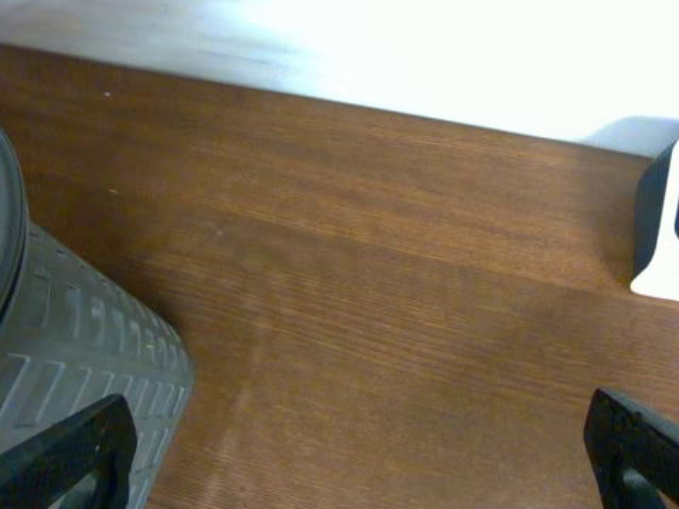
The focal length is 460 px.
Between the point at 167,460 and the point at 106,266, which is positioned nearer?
the point at 167,460

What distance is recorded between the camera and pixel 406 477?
36.3 centimetres

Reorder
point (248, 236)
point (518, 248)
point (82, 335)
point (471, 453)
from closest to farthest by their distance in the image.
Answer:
point (82, 335) < point (471, 453) < point (518, 248) < point (248, 236)

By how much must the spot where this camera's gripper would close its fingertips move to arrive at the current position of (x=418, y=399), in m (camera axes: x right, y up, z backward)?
(0.062, -0.088, -0.287)

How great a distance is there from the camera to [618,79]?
1.197 ft

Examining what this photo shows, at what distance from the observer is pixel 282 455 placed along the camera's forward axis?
380 millimetres

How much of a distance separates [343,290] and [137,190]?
242 mm

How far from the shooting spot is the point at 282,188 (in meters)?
0.467

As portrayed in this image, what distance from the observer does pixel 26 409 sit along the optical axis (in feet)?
0.642

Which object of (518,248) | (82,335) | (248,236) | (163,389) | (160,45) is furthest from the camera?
(160,45)

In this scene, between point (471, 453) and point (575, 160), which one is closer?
point (471, 453)

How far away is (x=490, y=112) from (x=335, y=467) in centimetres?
35.7

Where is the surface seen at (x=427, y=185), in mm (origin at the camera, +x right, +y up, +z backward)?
(87, 68, -450)

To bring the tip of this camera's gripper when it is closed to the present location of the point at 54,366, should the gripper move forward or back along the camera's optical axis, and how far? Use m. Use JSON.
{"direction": "forward", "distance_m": 0.113}

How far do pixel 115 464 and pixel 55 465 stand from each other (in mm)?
18

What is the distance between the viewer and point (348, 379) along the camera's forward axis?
0.395m

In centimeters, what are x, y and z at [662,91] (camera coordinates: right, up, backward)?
(26.7, 13.5, -36.2)

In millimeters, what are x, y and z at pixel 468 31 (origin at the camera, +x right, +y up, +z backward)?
(106, 182, -368)

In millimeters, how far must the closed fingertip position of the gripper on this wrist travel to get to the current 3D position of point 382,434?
305

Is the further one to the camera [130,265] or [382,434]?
[130,265]

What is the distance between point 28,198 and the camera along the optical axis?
497 millimetres

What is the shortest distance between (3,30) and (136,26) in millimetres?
204

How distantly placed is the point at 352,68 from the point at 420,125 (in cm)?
9.0

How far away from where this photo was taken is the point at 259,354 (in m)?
0.411

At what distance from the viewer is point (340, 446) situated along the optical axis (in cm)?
37.7

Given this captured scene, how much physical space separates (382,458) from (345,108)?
34.6 cm

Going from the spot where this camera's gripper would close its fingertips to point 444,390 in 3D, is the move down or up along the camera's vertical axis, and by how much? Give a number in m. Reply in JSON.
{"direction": "down", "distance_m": 0.081}
